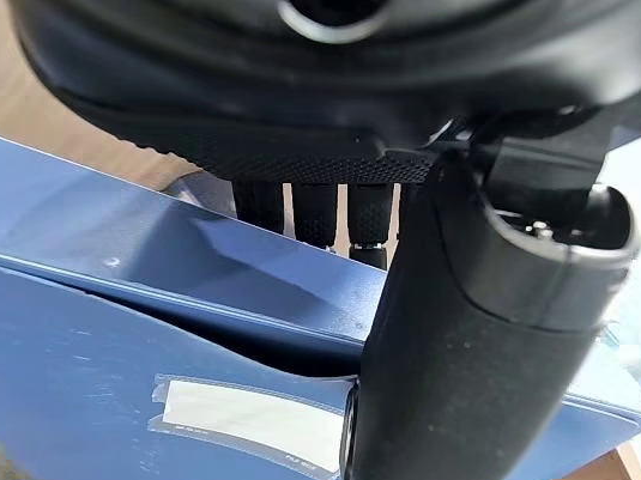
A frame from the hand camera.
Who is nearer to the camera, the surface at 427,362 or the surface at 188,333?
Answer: The surface at 427,362 is closest.
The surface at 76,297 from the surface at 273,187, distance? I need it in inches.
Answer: 2.7 inches or so.
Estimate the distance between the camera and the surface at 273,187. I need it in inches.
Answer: Roughly 5.3 inches.
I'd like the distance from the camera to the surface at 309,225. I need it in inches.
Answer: It's 5.9 inches away.
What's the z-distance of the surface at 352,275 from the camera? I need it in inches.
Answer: Looks like 4.8 inches.
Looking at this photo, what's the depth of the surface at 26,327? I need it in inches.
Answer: 4.4 inches from the camera.
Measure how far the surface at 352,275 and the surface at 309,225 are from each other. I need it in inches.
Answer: 1.5 inches
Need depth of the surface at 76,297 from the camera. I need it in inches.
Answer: 3.9 inches or so.
